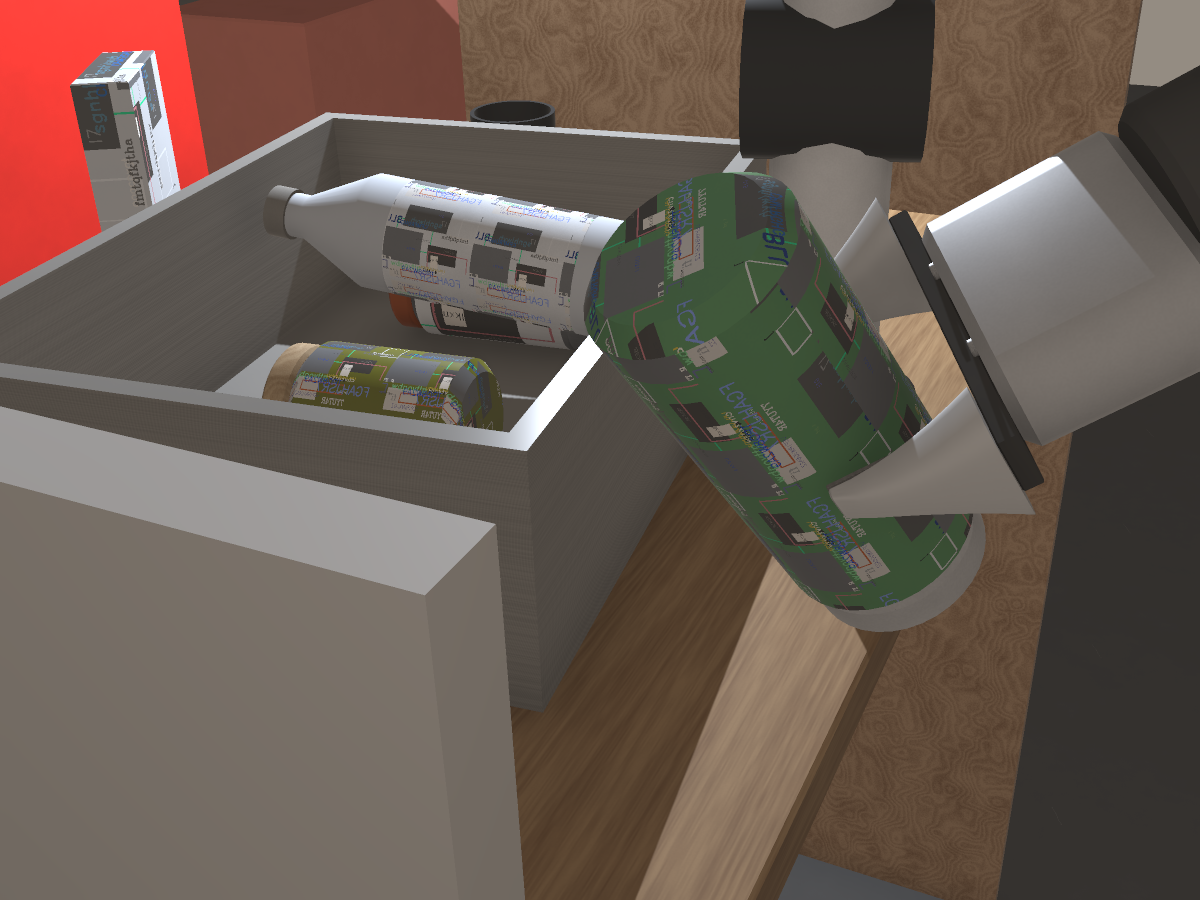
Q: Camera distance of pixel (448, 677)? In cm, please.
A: About 19.6 cm.
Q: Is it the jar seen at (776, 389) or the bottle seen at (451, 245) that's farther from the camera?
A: The bottle is the farther one.
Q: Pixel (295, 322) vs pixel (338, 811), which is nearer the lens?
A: Pixel (338, 811) is nearer the lens.
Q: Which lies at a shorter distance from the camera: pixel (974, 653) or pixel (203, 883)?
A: Going with pixel (203, 883).
